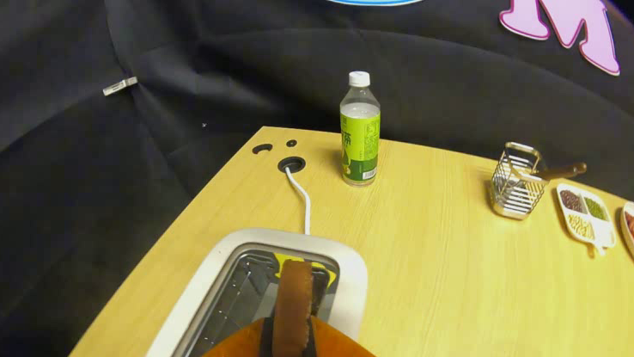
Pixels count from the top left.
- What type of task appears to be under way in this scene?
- Apparently a food preparation task
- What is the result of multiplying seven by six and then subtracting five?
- Thirty-seven
- What's the depth to the spot at pixel (125, 224)?
- 649 mm
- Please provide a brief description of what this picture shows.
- A light wooden table against dark fabric holds a bottle with a green label, a small wire basket, divided white dishes and a white-rimmed container, with part of a gripper in the foreground.
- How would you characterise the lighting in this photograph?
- Bright on the tabletop
- Depth of the wooden table at (465, 277) from the viewer?
- 324 mm
